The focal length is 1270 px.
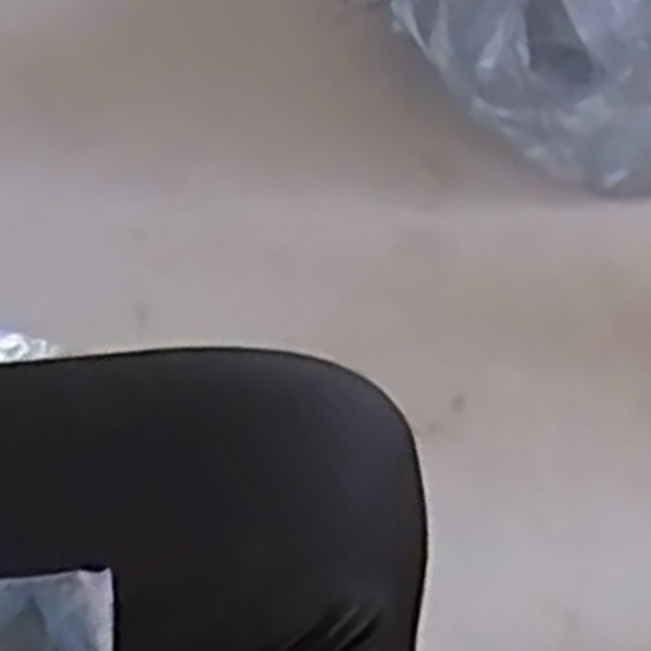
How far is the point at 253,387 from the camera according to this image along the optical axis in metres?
0.45

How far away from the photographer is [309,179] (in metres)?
1.14

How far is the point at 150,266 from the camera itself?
42.32 inches

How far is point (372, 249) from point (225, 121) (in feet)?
0.74

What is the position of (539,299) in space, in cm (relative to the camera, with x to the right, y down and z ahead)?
(18.4, -2.2, 108.5)

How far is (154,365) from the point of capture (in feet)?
1.44

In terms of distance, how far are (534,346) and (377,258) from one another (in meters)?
0.15

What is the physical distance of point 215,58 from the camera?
1.32 m

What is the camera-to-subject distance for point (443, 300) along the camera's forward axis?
105.3cm

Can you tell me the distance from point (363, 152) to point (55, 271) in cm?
29.6

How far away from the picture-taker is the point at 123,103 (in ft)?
4.07

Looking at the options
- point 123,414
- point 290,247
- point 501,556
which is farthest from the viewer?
point 290,247

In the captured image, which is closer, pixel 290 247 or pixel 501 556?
pixel 501 556

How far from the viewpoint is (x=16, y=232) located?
112.7 centimetres

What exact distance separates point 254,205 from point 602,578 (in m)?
0.43

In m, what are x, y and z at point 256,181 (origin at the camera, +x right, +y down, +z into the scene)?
(-0.060, -0.126, 1.131)

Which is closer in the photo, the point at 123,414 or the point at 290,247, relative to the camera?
the point at 123,414

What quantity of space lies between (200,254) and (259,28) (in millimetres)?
394

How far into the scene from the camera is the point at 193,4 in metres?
1.43

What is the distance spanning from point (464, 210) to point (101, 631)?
847mm

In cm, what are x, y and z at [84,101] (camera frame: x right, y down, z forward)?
(-23.2, -21.5, 125.7)

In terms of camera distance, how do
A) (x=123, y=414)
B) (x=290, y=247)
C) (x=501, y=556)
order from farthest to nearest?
(x=290, y=247) > (x=501, y=556) > (x=123, y=414)
